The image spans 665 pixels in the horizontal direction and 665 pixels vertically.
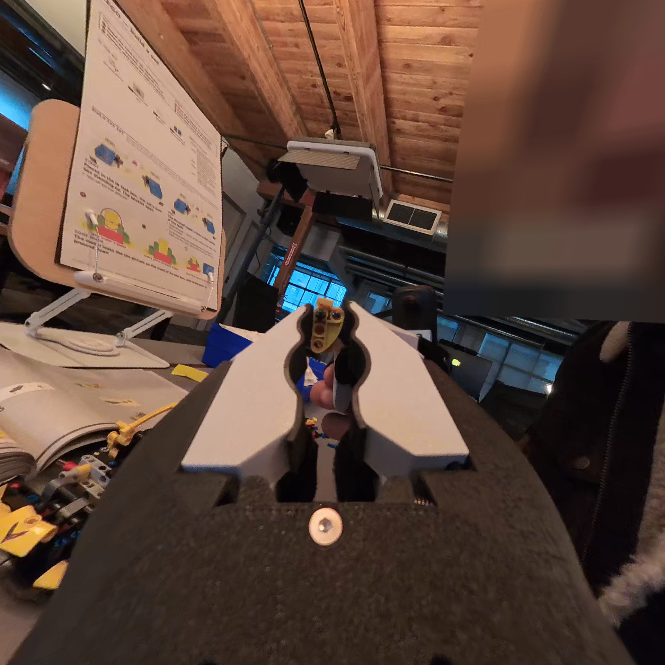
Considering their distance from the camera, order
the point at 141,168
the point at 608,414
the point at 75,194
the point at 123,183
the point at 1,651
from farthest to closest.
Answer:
the point at 141,168 → the point at 123,183 → the point at 75,194 → the point at 608,414 → the point at 1,651

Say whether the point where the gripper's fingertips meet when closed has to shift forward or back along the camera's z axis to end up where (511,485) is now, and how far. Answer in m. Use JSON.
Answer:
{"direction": "back", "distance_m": 0.093}

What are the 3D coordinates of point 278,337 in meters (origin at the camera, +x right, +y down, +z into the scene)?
(-0.020, 0.002, 0.106)

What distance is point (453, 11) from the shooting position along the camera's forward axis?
2.062 meters

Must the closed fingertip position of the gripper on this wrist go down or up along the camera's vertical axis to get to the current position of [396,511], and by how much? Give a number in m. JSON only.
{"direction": "down", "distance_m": 0.048}

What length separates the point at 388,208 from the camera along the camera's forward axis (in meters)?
3.769

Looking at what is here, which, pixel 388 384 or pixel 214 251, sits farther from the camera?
pixel 214 251

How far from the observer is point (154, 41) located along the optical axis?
9.849ft

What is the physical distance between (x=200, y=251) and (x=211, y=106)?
460.3 centimetres

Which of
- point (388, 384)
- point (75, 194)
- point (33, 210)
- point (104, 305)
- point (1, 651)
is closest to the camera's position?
point (388, 384)

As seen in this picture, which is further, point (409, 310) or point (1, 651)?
point (409, 310)

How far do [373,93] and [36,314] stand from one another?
11.010ft

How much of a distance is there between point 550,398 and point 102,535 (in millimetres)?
375

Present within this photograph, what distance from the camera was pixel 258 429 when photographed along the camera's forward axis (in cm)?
7.1

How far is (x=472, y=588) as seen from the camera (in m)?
0.043

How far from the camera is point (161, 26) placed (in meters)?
3.010

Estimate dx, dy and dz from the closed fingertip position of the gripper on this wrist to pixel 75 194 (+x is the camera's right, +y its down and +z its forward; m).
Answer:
(-0.333, -0.165, 0.210)

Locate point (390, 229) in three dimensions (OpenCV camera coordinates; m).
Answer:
(0.810, -1.429, 3.870)

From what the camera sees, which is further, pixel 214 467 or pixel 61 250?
pixel 61 250

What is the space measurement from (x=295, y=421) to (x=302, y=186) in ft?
3.431

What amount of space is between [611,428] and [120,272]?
1.936 feet

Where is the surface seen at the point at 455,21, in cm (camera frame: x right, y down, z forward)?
(93.0, -235.2, 210.8)

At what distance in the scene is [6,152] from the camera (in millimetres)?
299

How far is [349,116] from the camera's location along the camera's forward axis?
3392mm

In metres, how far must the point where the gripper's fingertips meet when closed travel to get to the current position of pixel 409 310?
0.161

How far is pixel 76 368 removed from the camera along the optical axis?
1.319ft

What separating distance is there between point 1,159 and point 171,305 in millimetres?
247
